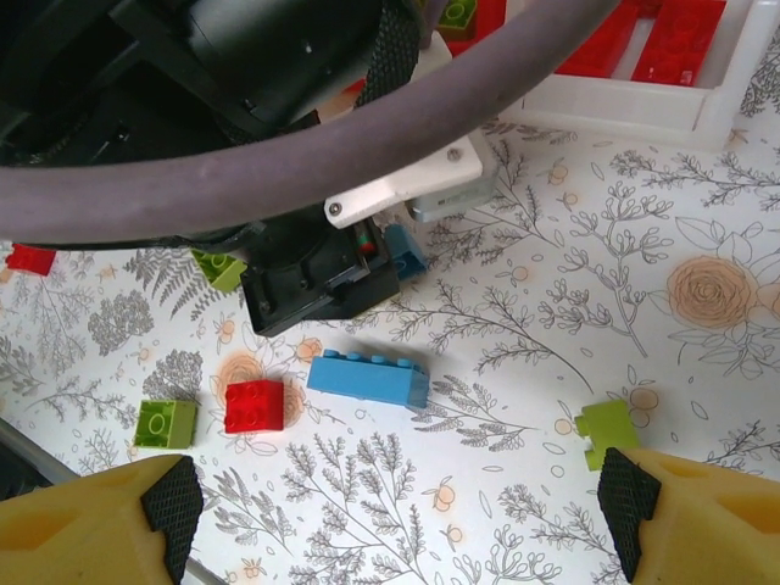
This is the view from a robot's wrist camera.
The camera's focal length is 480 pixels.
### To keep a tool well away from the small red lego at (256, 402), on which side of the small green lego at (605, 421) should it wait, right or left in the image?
Right.

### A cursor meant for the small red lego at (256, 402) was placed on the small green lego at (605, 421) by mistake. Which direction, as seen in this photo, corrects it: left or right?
Left.

